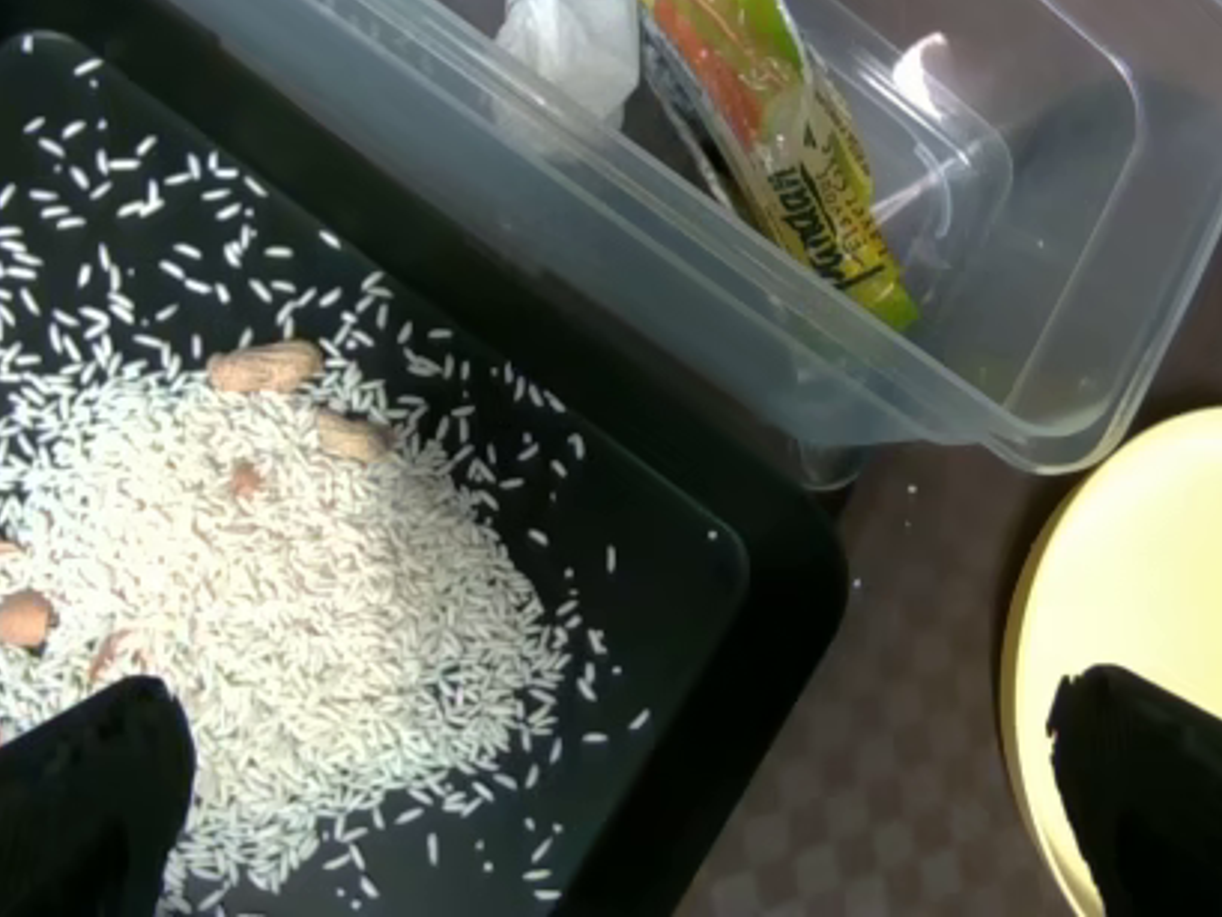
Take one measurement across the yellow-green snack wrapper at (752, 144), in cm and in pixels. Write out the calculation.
True span ~ 4.5 cm
Edge pixels: (702, 169), (842, 102)
Apparent span = sqrt((842 - 702)**2 + (169 - 102)**2) = 155 px
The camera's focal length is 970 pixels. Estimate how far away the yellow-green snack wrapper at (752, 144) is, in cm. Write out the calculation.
Depth = focal length * true span / apparent span = 970 * 4.5 / 155 = 28.2 cm
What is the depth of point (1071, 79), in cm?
26.9
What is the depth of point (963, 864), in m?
0.278
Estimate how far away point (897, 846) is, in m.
0.276
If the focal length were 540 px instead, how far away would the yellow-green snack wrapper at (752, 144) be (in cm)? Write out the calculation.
Depth = focal length * true span / apparent span = 540 * 4.5 / 155 = 15.7 cm
